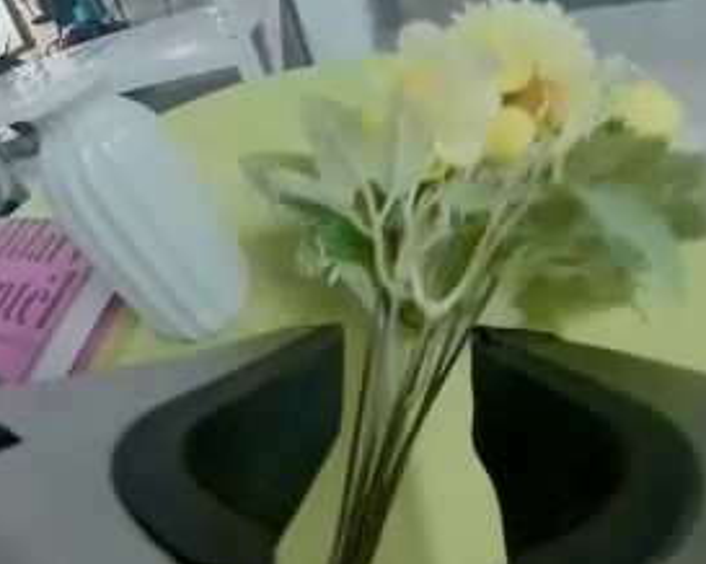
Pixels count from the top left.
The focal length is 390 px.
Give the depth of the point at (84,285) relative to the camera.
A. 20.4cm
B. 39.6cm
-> A. 20.4cm
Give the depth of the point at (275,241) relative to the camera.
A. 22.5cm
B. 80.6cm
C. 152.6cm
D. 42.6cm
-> A. 22.5cm
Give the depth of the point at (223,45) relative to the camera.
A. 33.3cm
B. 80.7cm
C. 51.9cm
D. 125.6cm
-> B. 80.7cm
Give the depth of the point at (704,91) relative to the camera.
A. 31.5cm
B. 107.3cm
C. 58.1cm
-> B. 107.3cm
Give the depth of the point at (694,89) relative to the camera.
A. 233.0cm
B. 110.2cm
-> B. 110.2cm
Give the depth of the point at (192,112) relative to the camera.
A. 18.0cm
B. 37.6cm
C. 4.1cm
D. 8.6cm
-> B. 37.6cm
